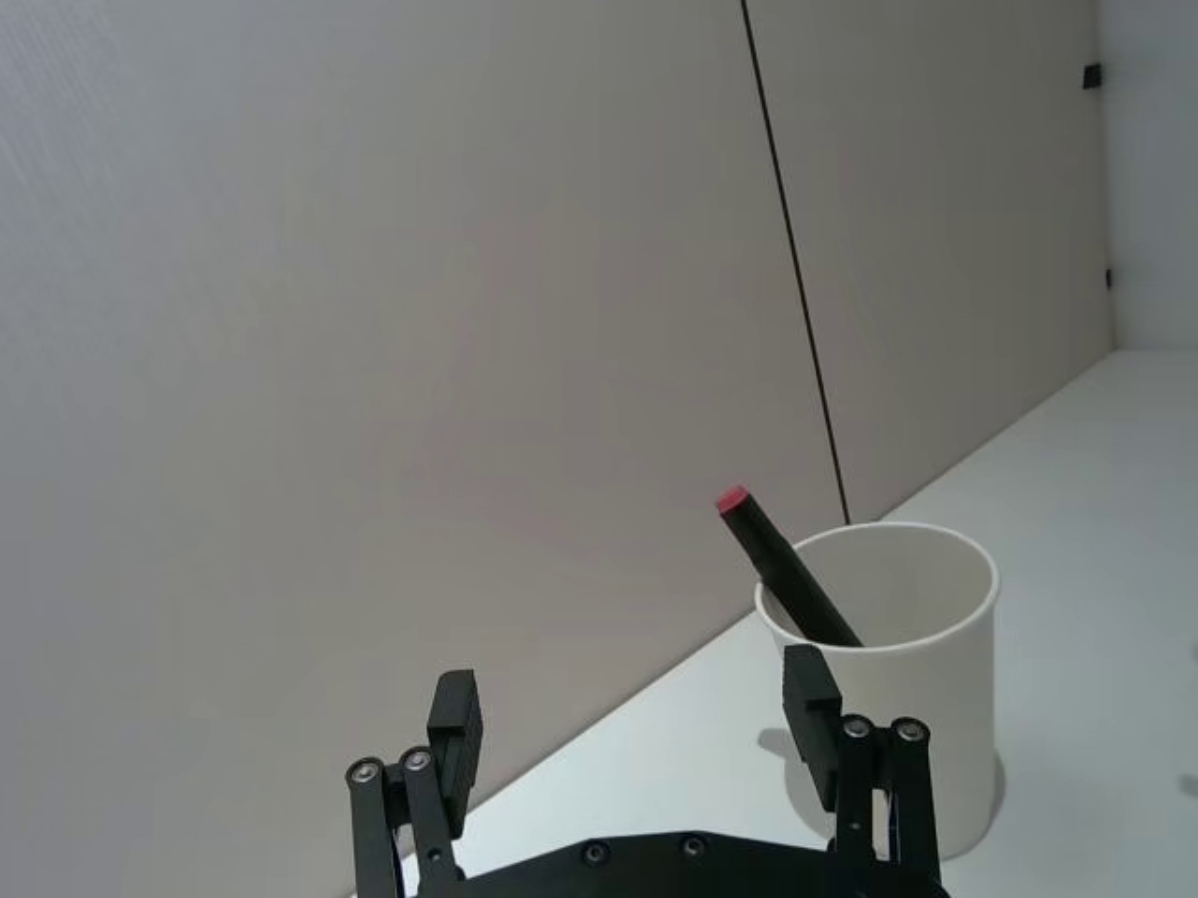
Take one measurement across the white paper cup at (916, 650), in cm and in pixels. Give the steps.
True span ≈ 12.7 cm
Endpoints: (888, 523), (961, 852)
Span in pixels = √((961 − 888)² + (852 − 523)²) = 337 px
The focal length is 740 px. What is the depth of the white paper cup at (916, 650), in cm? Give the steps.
Distance = focal length × true span ÷ span in pixels = 740 × 12.7 ÷ 337 = 27.9 cm
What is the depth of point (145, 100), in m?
0.276
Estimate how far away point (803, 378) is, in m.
0.484
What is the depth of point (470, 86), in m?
0.344
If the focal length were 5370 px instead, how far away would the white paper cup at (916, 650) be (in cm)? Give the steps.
Distance = focal length × true span ÷ span in pixels = 5370 × 12.7 ÷ 337 = 202.4 cm
